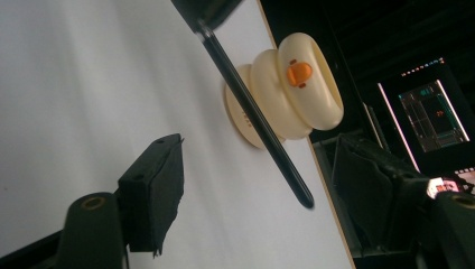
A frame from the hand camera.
Give me the width of the orange beak, please. Give it in centimeters. Answer in a sentence.
Side to side, the width of the orange beak is about 2.0 centimeters.
distance camera the lit screen
Give it in centimeters. Answer in a sentence.
From the viewpoint of this photo, the lit screen is 145.6 centimeters away.
